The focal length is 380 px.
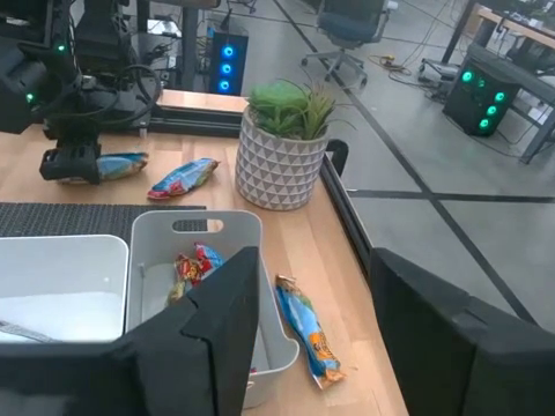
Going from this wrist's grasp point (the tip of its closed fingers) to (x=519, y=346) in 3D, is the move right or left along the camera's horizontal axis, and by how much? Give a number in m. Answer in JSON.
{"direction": "right", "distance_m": 0.025}

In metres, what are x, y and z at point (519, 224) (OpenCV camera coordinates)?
(1.541, 0.106, 2.350)

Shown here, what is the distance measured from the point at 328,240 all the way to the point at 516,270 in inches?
74.25

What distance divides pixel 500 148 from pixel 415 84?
1.371m

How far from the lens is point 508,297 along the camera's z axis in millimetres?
1800

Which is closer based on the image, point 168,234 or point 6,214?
point 168,234

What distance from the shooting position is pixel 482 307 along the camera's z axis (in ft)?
0.227

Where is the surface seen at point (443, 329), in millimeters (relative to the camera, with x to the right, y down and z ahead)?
(31, 23, 69)

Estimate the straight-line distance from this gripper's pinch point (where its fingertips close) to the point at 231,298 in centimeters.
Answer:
4.2

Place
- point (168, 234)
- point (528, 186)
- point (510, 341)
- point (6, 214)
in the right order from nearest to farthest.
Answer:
point (510, 341) < point (168, 234) < point (6, 214) < point (528, 186)

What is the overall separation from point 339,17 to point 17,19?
3.564m

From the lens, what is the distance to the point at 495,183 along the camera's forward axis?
9.023ft

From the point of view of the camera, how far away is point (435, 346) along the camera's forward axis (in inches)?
2.84

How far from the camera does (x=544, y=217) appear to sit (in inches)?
97.48

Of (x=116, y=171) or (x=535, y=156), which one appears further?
(x=535, y=156)

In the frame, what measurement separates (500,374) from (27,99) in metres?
0.428

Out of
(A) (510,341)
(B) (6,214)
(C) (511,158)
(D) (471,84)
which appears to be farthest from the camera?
(D) (471,84)

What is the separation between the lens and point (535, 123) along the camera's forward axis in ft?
10.677

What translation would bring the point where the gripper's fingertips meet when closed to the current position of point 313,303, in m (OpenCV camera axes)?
(0.032, 0.097, 0.343)

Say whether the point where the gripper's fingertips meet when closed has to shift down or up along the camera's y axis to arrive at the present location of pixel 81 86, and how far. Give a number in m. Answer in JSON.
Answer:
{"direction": "up", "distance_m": 0.163}

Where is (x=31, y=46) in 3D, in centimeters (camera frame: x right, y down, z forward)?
(-24.4, -16.0, 37.0)

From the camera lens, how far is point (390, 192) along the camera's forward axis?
237.0cm

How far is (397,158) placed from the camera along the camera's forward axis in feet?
9.037

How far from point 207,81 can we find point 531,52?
301.1 centimetres

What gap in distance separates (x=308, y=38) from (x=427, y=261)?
388.2 centimetres

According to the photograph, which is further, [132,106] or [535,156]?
[535,156]

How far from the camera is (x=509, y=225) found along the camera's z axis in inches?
91.11
